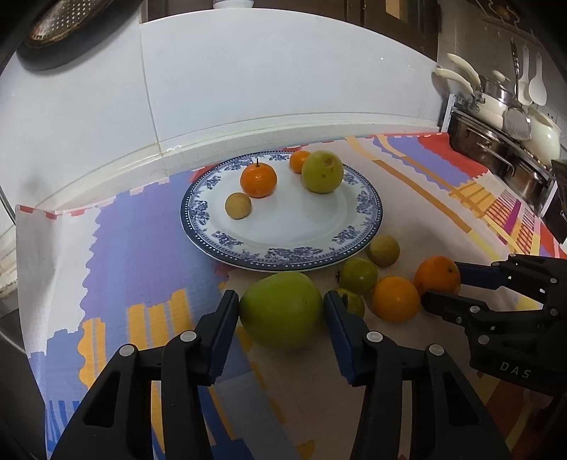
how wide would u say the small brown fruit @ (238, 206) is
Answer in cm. To grasp the small brown fruit @ (238, 206), the gripper must open about 2.7 cm.
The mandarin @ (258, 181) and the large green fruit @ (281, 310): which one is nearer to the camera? Of the two, the mandarin @ (258, 181) and the large green fruit @ (281, 310), the one nearest the camera is the large green fruit.
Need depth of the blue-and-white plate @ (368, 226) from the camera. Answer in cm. The distance between the lens and the blue-and-white plate @ (368, 226) is 19.5 cm.
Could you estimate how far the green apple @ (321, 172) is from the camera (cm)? The green apple @ (321, 172) sits 22.1 cm from the camera.
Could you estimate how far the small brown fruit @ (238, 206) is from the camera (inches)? The small brown fruit @ (238, 206) sits 8.2 in from the camera.
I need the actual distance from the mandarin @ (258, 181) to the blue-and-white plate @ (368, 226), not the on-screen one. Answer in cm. As the crow flies, the mandarin @ (258, 181) to the blue-and-white plate @ (368, 226) is 12.3 cm.
